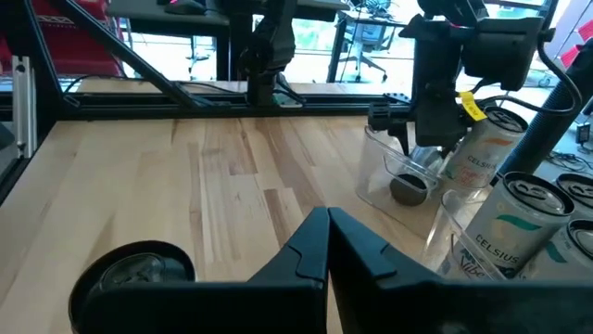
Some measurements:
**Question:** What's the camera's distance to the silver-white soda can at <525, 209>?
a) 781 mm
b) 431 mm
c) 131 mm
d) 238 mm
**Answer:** d)

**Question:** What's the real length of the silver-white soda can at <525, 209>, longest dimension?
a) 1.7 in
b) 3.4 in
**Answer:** b)

